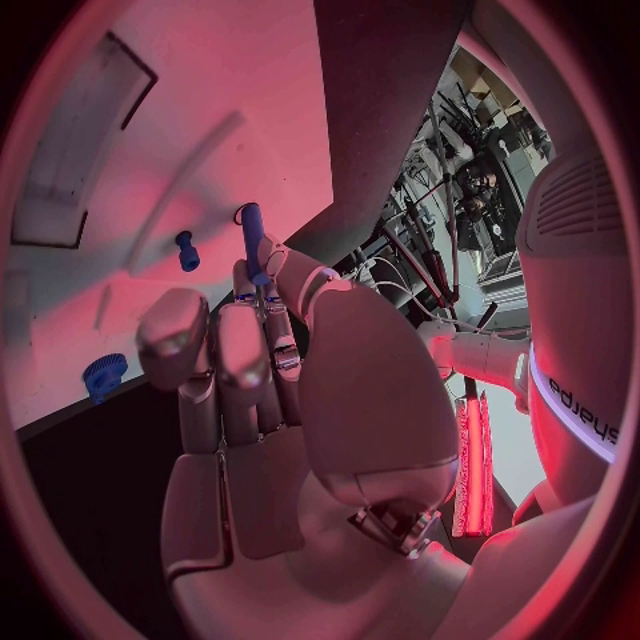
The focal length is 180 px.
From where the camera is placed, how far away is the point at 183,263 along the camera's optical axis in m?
0.10

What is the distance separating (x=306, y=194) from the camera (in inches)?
6.71

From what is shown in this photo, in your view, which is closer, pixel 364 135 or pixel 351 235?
pixel 364 135

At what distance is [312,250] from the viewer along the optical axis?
347 mm

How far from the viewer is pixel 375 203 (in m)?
0.33

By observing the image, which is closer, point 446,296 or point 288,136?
point 288,136

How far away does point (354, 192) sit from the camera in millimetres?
238

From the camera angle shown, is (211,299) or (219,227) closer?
(219,227)

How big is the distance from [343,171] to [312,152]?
67 mm

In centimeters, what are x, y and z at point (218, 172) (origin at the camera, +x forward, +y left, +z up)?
(8.3, 5.7, 6.9)

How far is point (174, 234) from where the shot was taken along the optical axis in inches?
3.62

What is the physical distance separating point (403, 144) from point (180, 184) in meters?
0.26

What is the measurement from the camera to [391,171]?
23.6 cm

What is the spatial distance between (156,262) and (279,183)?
108 millimetres

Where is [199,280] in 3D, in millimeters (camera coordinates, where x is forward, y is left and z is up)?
(161, 119, 32)

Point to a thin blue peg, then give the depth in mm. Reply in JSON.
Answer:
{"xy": [251, 240], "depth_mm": 117}

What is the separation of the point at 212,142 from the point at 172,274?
0.10 meters

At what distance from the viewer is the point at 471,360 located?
1.042 ft
